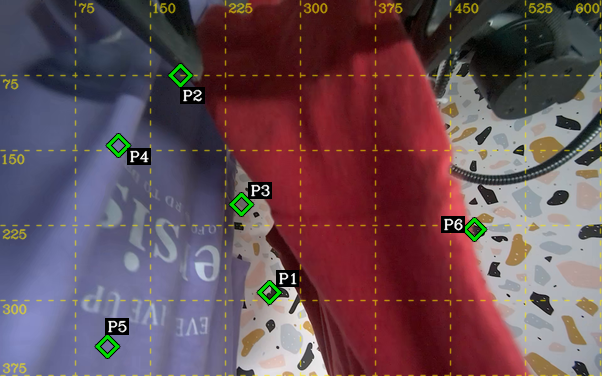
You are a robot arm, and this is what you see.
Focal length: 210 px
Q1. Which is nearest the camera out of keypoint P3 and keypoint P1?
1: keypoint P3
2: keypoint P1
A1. 2

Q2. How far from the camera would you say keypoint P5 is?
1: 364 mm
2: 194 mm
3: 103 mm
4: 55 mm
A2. 3

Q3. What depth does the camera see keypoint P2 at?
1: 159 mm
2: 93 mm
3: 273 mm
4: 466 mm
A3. 3

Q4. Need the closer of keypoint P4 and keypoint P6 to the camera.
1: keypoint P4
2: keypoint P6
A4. 1

